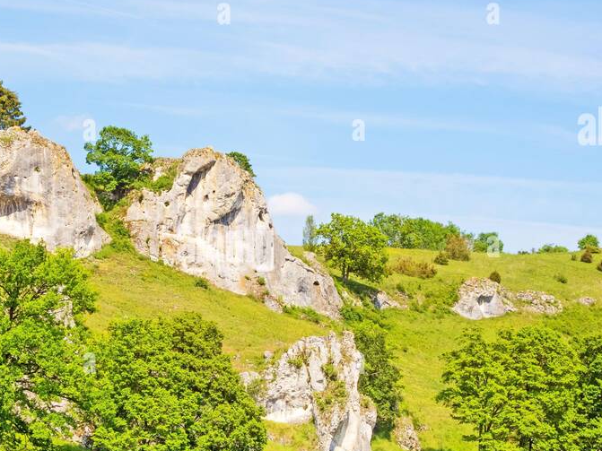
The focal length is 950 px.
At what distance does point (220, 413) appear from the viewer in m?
71.9

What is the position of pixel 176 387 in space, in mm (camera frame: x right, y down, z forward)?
(-9587, 12486, 71782)

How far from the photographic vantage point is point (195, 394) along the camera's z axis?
72296mm

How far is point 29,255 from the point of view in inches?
2617

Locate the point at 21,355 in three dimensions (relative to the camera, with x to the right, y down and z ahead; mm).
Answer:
(-18378, 8546, 60846)

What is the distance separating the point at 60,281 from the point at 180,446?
49.5ft

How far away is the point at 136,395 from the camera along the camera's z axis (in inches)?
2745

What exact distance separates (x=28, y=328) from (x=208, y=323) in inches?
795

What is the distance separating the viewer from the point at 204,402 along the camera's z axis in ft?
239

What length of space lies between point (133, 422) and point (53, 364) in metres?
10.9

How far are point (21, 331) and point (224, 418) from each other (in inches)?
728

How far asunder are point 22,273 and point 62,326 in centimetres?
473

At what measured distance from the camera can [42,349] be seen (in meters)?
61.0

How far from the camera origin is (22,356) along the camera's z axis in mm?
60908

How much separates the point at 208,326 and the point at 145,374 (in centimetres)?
800

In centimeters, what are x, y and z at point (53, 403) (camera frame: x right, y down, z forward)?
(-1813, 1299, 6760)

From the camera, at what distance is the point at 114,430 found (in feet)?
225

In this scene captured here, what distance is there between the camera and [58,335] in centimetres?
6376
